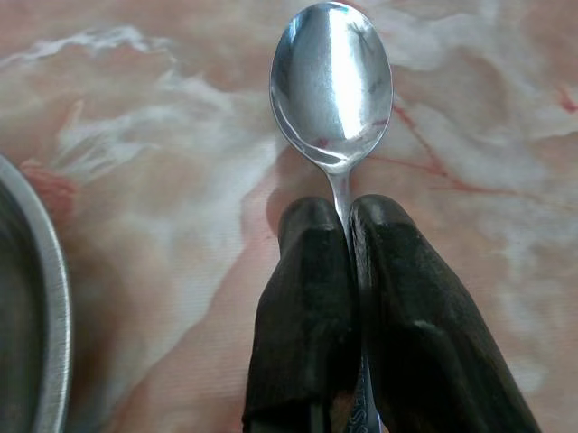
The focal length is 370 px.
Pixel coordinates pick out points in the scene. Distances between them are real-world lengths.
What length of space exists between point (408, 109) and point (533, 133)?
0.07 m

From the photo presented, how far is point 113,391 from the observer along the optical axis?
0.11 meters

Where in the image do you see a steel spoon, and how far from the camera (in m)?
(332, 86), 0.119 m

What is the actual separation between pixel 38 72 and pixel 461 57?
0.755 feet

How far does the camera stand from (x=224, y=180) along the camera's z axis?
15.5 cm

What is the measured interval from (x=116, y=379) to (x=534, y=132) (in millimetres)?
216

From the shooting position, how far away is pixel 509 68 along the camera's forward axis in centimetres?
21.0

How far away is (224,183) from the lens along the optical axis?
154 mm

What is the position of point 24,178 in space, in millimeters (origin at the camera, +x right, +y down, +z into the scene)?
(-81, -11, 109)

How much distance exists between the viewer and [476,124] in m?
0.19

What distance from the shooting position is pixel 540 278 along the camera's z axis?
14.5cm

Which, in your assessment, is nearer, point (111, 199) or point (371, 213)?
point (371, 213)

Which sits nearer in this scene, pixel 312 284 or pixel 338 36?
pixel 312 284

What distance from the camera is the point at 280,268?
71 millimetres

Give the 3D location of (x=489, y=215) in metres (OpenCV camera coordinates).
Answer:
(0.086, 0.001, 0.159)

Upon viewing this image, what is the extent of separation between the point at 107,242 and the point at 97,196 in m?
0.02

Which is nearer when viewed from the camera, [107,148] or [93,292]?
[93,292]

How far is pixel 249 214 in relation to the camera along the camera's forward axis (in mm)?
148
